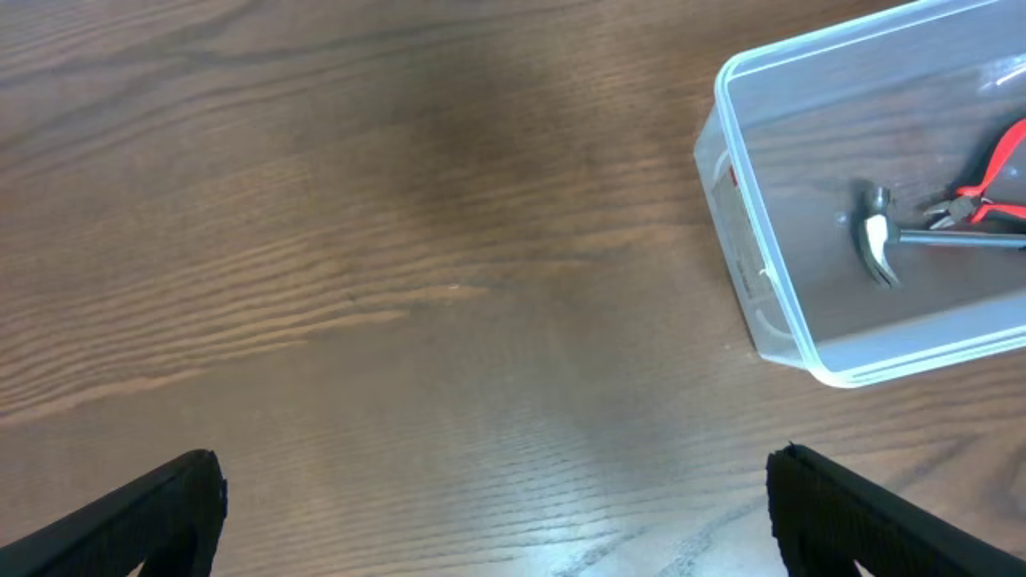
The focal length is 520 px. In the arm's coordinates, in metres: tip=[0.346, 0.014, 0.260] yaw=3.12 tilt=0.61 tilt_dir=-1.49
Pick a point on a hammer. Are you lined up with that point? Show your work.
Hammer: pixel (877, 233)
Spot straight below the gripper: (540, 397)
Error right in the image ≈ 0.232 m
Error up in the image ≈ 0.115 m
Image right, in the arm's axes = (cos(yaw), sin(yaw)) = (cos(3.12), sin(3.12)) = (-1.000, 0.022)
Image up, in the arm's axes = (-sin(yaw), cos(yaw)) = (-0.022, -1.000)
Move = error right × image right + error up × image up = 0.232 × (-1.000, 0.022) + 0.115 × (-0.022, -1.000) = (-0.235, -0.110) m
Target = tip + move = (0.346, 0.014) + (-0.235, -0.110) = (0.111, -0.096) m
Distance to move = √((-0.235)² + (-0.110)²) = 0.259 m
Lined up (within 0.02 m)? 0.259 ≥ 0.02, so no
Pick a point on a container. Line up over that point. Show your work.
Container: pixel (877, 101)
Spot straight below the gripper: (540, 397)
Error right in the image ≈ 0.242 m
Error up in the image ≈ 0.213 m
Image right, in the arm's axes = (cos(yaw), sin(yaw)) = (cos(3.12), sin(3.12)) = (-1.000, 0.022)
Image up, in the arm's axes = (-sin(yaw), cos(yaw)) = (-0.022, -1.000)
Move = error right × image right + error up × image up = 0.242 × (-1.000, 0.022) + 0.213 × (-0.022, -1.000) = (-0.247, -0.208) m
Target = tip + move = (0.346, 0.014) + (-0.247, -0.208) = (0.099, -0.194) m
Distance to move = √((-0.247)² + (-0.208)²) = 0.323 m
Lined up before the move (within 0.02 m)? 0.323 ≥ 0.02, so no
